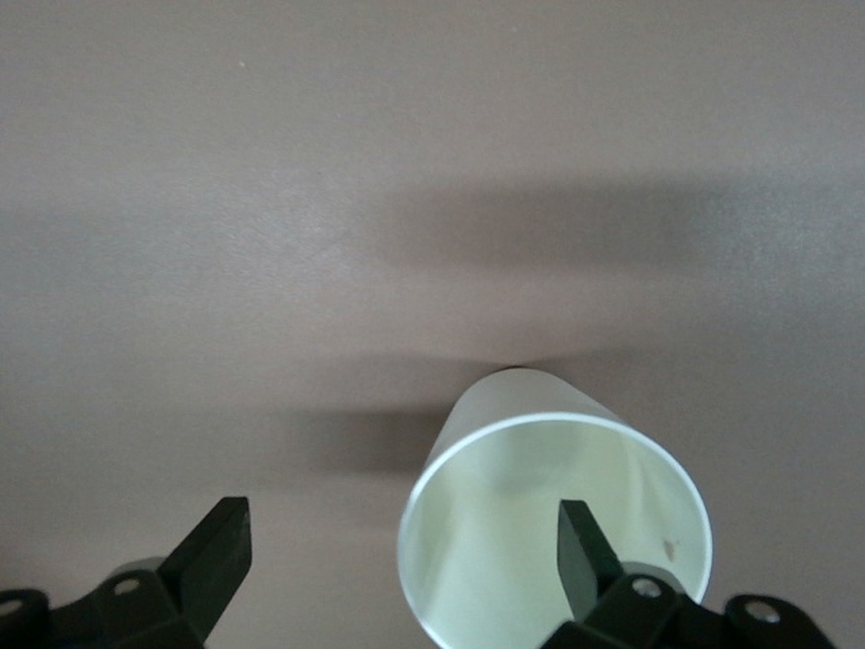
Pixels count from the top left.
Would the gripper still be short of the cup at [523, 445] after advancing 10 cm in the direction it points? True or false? False.
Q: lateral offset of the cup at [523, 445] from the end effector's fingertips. Right: 4.4 cm.
